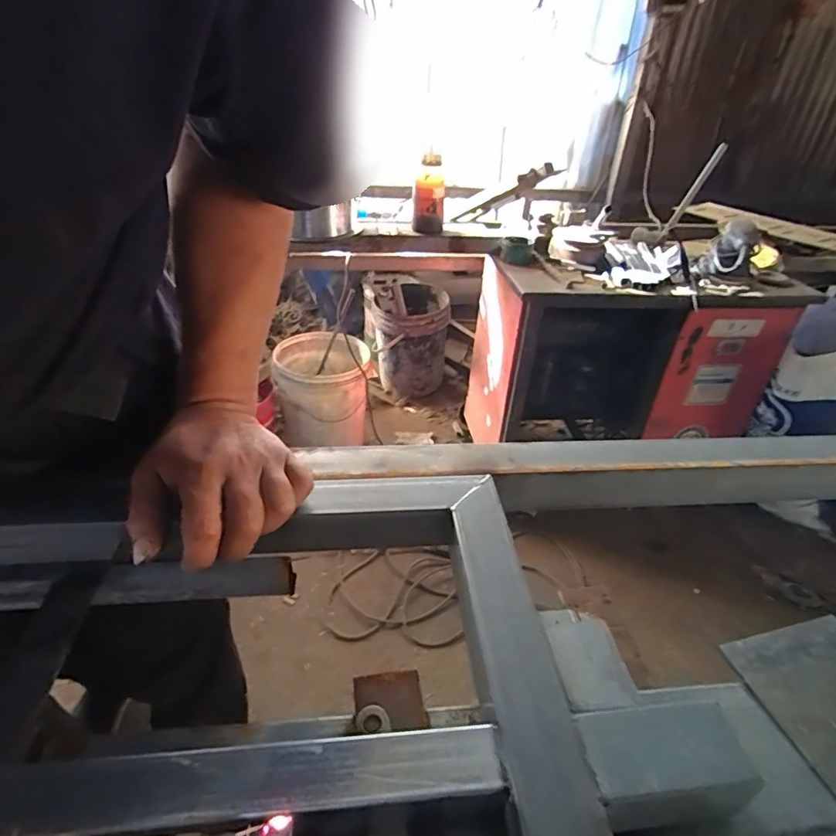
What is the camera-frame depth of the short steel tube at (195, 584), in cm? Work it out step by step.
Edges: (101, 584), (295, 574)
Real span parallel to the image plane ≈ 13.5 cm
Span in pixels = sqrt((295 - 101)^2 + (584 - 574)^2) = 194 px
Focal length ≈ 510 px
Distance = focal length * real span / span in pixels = 510 * 13.5 / 194 = 35.5 cm
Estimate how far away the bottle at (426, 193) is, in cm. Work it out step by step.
Edges: (432, 150), (426, 234)
Real span parallel to the image plane ≈ 22.1 cm
Span in pixels = sqrt((432 - 426)^2 + (234 - 150)^2) = 84 px
Distance = focal length * real span / span in pixels = 510 * 22.1 / 84 = 134.2 cm
